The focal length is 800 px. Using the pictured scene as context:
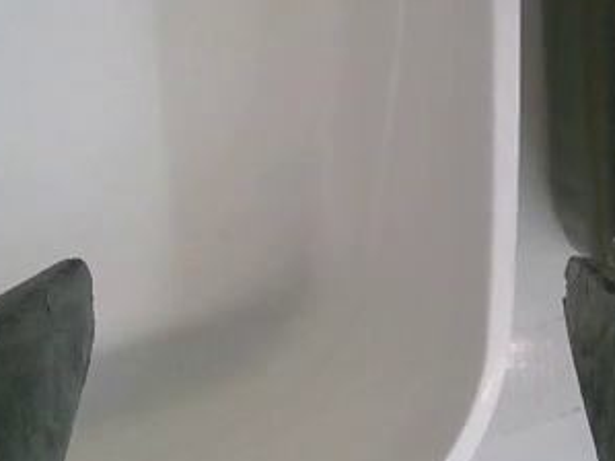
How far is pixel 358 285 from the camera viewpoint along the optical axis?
30.0cm

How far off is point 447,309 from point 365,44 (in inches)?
3.78

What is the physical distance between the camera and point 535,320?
35.2 centimetres

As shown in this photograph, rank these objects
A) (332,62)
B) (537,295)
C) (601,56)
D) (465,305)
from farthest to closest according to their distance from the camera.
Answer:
(537,295) > (332,62) > (601,56) > (465,305)

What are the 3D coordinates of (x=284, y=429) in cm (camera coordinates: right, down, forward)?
(-0.8, 7.0, 28.8)

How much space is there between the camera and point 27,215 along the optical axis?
27.2 cm

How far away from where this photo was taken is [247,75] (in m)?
0.28

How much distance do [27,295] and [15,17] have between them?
158mm

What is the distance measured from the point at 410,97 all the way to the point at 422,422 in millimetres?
103

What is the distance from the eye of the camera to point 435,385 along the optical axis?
25.3cm

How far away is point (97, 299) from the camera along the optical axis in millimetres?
286

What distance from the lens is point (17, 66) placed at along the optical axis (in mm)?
260

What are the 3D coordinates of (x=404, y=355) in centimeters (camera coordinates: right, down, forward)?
(3.2, 4.1, 27.0)

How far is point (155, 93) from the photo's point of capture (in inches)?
10.87

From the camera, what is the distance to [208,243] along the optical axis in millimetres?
294

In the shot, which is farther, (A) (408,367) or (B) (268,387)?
(B) (268,387)

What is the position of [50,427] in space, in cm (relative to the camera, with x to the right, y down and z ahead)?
(-4.1, 3.1, 13.1)

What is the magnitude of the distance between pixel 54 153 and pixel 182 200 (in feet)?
0.15

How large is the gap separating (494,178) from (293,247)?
0.332 feet

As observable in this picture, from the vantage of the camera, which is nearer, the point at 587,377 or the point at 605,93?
the point at 587,377

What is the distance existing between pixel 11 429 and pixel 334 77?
0.20m

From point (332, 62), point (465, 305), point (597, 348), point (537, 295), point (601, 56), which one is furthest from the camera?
point (537, 295)

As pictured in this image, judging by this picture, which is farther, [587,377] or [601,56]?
[601,56]
